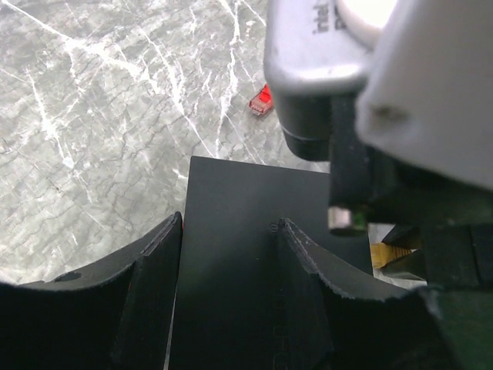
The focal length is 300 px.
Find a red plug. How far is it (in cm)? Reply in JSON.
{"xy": [260, 104], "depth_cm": 20.8}
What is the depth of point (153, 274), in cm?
9.5
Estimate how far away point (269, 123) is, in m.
0.215
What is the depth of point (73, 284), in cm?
6.5
